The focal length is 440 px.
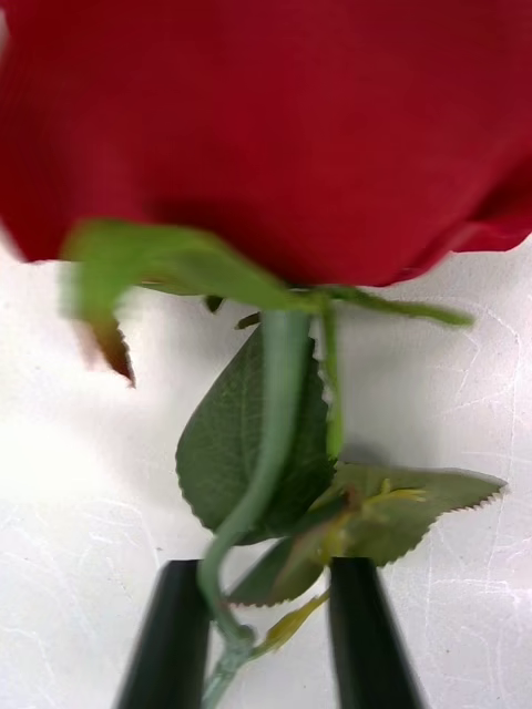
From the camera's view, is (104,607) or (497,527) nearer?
(497,527)

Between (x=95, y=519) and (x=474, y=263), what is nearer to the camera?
(x=474, y=263)

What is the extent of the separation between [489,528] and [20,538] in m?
0.130

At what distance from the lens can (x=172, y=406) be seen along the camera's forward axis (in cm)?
11.2

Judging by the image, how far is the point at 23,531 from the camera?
126 mm

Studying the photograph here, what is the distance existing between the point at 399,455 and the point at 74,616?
10.8cm

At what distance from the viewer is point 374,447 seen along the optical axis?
0.353 ft

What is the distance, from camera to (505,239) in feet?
0.306

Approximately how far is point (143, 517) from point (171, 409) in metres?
0.033

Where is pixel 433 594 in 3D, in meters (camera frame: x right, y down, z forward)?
(0.046, 0.063, 0.114)

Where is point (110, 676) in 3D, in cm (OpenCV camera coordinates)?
(-4.7, 10.0, 13.4)

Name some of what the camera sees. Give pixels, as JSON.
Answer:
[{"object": "rose stem", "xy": [266, 442]}]

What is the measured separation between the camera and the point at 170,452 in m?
0.115

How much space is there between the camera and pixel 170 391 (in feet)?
0.363

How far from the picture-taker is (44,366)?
114 mm

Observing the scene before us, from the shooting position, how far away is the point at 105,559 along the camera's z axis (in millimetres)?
125

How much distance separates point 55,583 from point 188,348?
8.5cm
